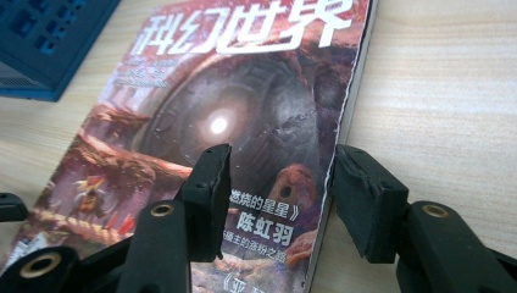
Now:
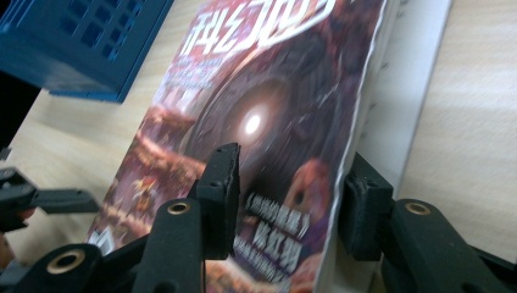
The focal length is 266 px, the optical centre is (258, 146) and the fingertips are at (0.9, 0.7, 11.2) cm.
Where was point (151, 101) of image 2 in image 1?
[97, 99]
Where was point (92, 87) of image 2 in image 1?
[18, 82]
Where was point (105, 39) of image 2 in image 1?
[40, 30]
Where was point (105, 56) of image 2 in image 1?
[37, 49]
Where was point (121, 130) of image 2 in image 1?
[56, 129]
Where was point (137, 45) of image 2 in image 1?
[78, 41]
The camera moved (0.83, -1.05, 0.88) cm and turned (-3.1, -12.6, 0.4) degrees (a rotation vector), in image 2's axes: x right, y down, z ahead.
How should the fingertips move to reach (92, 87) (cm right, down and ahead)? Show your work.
Same point in image 1: (18, 82)
Lens distortion: small, but the parallax is too slight for a reliable depth
Depth ≈ 27.4 cm
Right of the camera ≈ -17.3 cm
Down from the camera ≈ -6.1 cm
From the fingertips = (right, down, depth) − fingertips = (-17.3, -6.1, 27.4) − (0.9, 0.7, 11.2) = (-18.2, -6.8, 16.2) cm
If I closed now, would that point be between the fingertips? no
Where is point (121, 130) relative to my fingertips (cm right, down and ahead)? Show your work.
Same point in image 1: (56, 129)
Lens distortion: small
With the camera's turn undone = (56, 129) rotated by (3.1, 12.6, -0.4) degrees = (135, 119)
Parallax in x = 135 − 121 = 14 px
Pixels from centre = 135 − 258 = -123 px
Depth = (focal length × move right − pixels from centre × move ahead) / parallax = (266 × 0.83 − (-123) × 0.88) / 14 = (220.78 − (-108.24)) / 14 = 329.02 / 14 = 23.5 cm
Right of the camera = (x − centre x) × depth / focal length = (121 − 258) × 23.5 / 266 = -12.1 cm
Down from the camera = (y − centre y) × depth / focal length = (130 − 146) × 23.5 / 266 = -1.4 cm
From the fingertips = (right, down, depth) − fingertips = (-12.1, -1.4, 23.5) − (0.9, 0.7, 11.2) = (-13.0, -2.1, 12.3) cm
If I closed now, would that point be between the fingertips? no
